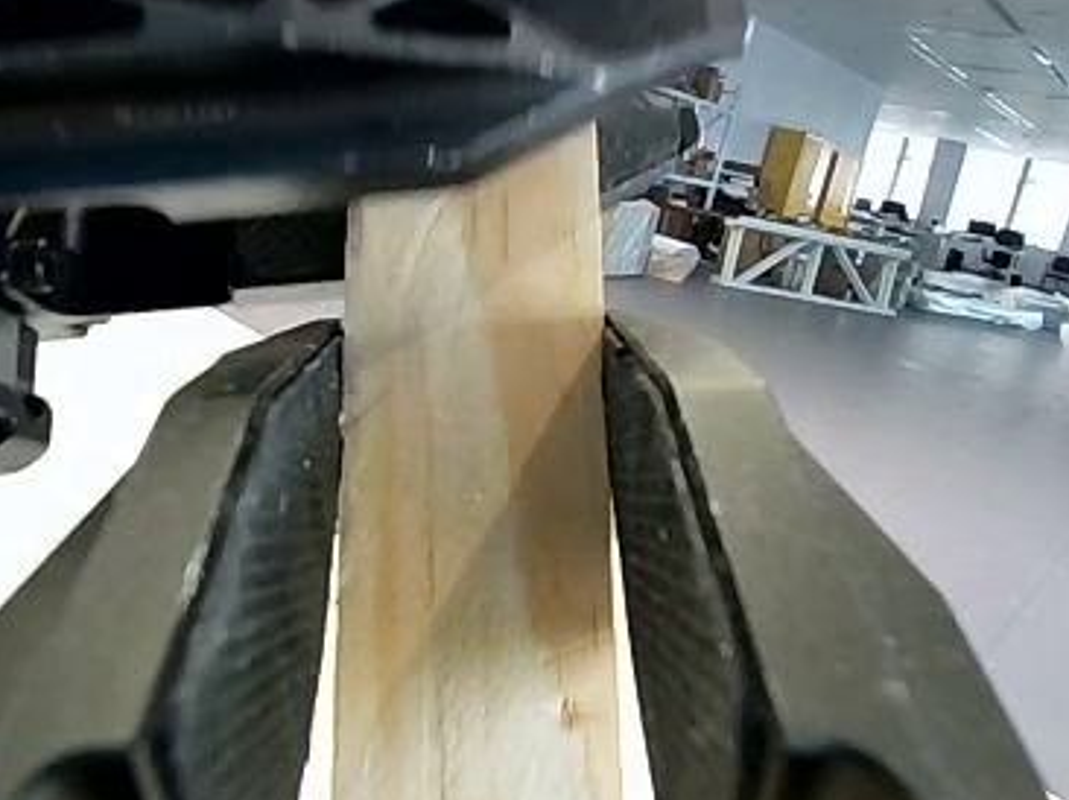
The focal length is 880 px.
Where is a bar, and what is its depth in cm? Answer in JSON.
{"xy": [477, 550], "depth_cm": 9.5}
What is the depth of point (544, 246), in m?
0.100
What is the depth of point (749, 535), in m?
0.062
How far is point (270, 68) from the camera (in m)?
0.071
